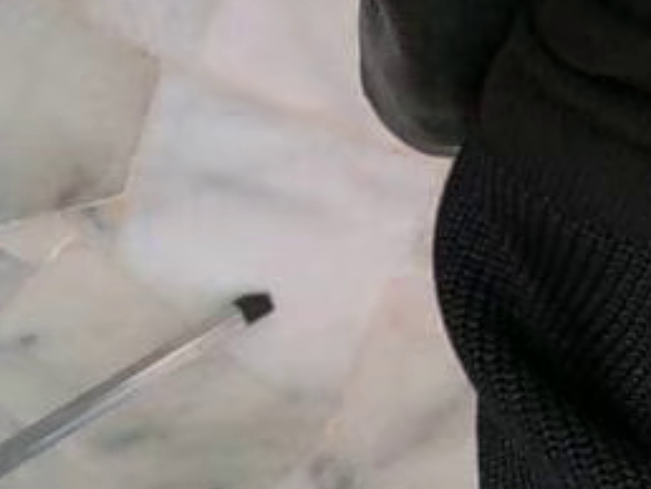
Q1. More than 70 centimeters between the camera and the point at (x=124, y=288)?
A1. Yes.

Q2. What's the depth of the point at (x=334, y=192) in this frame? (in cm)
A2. Around 94.5 centimeters.

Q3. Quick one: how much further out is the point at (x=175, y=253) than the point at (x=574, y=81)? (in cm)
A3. Around 97.7 centimeters.

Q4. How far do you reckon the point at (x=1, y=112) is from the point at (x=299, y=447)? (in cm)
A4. Around 46.8 centimeters.

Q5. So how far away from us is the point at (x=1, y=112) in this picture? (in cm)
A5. Around 102.2 centimeters.

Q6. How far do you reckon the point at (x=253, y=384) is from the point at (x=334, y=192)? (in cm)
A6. Around 26.9 centimeters.

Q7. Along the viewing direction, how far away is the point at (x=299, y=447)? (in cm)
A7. Around 114.0 centimeters.

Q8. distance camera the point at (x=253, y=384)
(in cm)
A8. Around 110.8 centimeters.

